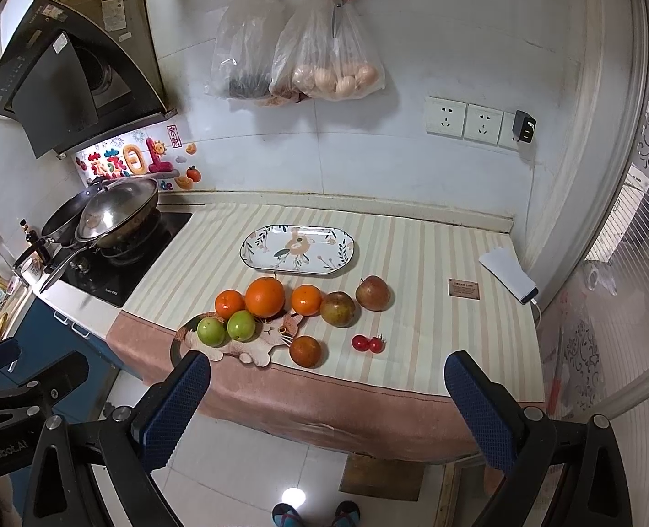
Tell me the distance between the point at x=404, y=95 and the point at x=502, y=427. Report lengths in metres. 0.651 m.
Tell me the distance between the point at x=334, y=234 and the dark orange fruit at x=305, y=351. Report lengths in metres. 0.336 m.
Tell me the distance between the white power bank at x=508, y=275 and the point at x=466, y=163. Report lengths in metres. 0.293 m.
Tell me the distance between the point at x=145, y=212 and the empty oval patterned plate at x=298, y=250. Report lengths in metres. 0.469 m.
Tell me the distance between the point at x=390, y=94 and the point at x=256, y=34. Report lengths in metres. 0.319 m.
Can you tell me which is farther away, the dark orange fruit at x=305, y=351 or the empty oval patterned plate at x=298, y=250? The empty oval patterned plate.
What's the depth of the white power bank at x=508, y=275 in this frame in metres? 0.582 m.
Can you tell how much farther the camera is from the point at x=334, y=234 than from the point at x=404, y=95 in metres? 0.172 m.
